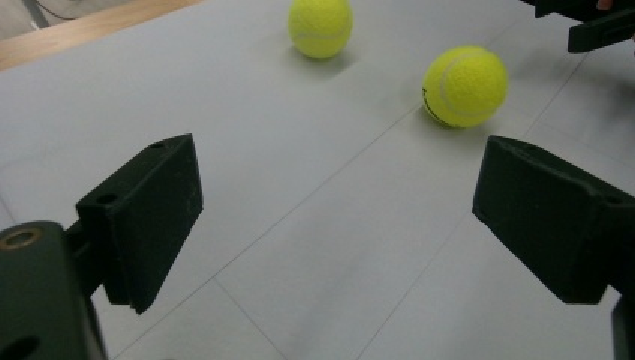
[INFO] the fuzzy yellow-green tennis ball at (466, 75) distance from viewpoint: 9.7 inches
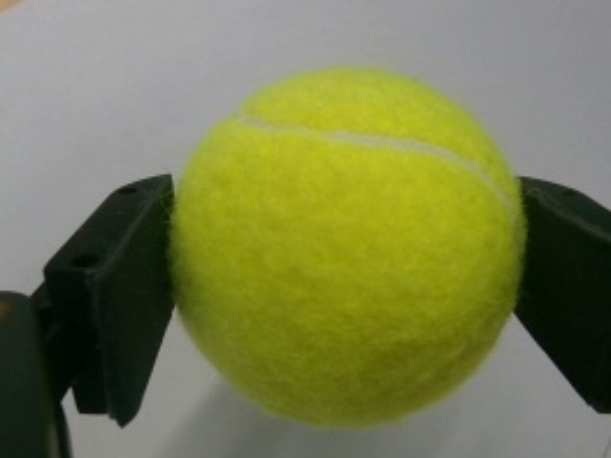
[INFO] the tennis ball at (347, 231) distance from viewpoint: 3.2 inches
